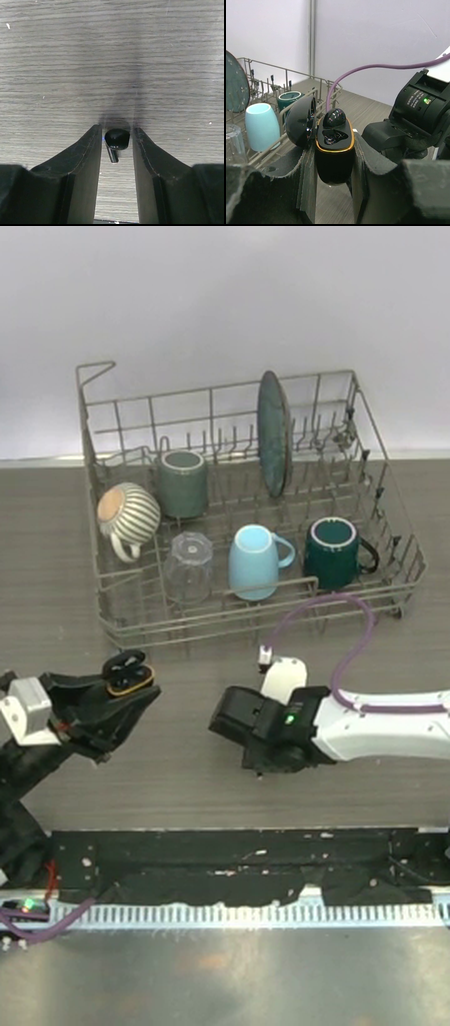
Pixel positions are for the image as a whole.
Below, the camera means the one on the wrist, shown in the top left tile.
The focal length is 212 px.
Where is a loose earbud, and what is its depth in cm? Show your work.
Position in the image: (117, 137)
Edge pixels: (106, 145), (128, 145)
Apparent span = 128 - 106 = 22 px
Actual span ≈ 1.5 cm
Depth = focal length · actual span / apparent span = 212 · 1.5 / 22 = 14.5 cm
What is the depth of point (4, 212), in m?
0.031
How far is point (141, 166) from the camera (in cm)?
8.8
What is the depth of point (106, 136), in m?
0.150
